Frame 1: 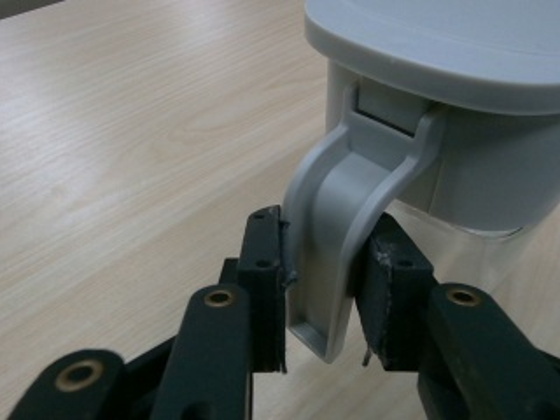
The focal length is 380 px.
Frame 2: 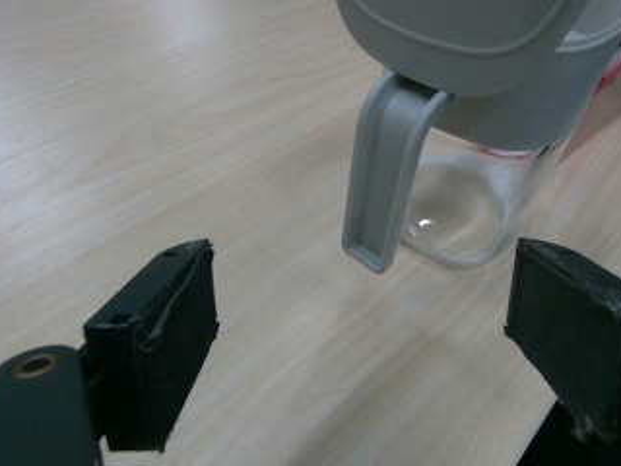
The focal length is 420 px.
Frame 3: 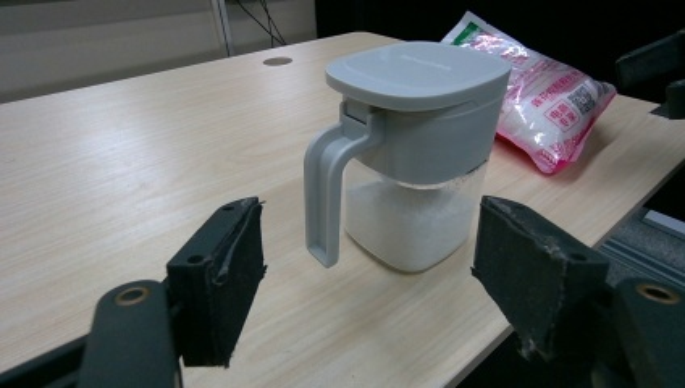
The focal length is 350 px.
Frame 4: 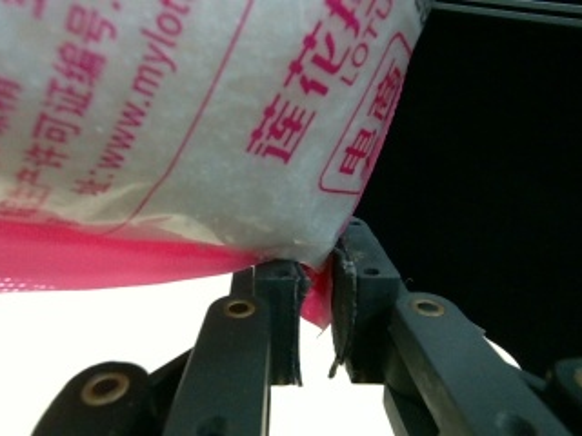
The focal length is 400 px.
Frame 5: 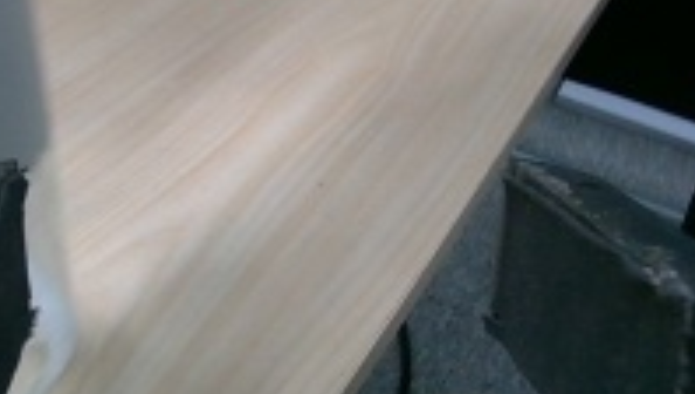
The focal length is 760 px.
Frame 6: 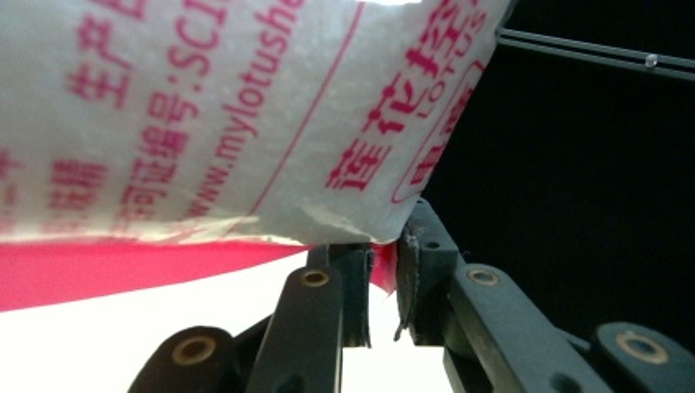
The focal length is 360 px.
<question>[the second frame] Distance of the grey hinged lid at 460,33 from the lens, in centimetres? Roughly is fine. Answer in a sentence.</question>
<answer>The distance between the camera and the grey hinged lid at 460,33 comes out to 11 cm.</answer>
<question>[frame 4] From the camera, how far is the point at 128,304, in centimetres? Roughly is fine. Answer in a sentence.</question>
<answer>The camera is separated from the point at 128,304 by 21 cm.</answer>
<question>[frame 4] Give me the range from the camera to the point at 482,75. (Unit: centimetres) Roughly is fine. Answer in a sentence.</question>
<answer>Seen from the camera, the point at 482,75 lies at a depth of 28 cm.</answer>
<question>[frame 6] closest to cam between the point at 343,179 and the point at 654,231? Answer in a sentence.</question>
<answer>The nearer to the camera, of the point at 343,179 and the point at 654,231, is the point at 343,179.</answer>
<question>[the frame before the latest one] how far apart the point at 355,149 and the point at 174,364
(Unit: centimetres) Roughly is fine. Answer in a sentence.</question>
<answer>A straight line from the point at 355,149 to the point at 174,364 would be 10 cm long.</answer>
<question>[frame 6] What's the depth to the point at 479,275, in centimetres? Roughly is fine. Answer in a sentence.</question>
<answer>The range from the camera to the point at 479,275 is 7 cm.</answer>
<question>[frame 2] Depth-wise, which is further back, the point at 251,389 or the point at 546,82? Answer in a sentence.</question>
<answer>As for the point at 251,389 and the point at 546,82, the farther away is the point at 251,389.</answer>
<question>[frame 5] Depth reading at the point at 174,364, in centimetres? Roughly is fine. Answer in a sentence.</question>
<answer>From where the picture was taken, the point at 174,364 is about 18 cm away.</answer>
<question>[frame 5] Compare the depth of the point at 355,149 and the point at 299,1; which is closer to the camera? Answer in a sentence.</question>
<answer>Of the point at 355,149 and the point at 299,1, nearest the camera position is the point at 355,149.</answer>
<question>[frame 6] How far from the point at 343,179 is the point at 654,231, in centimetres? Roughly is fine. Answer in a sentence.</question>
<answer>In the real scene, the point at 654,231 and the point at 343,179 are separated by 30 cm, point to point.</answer>
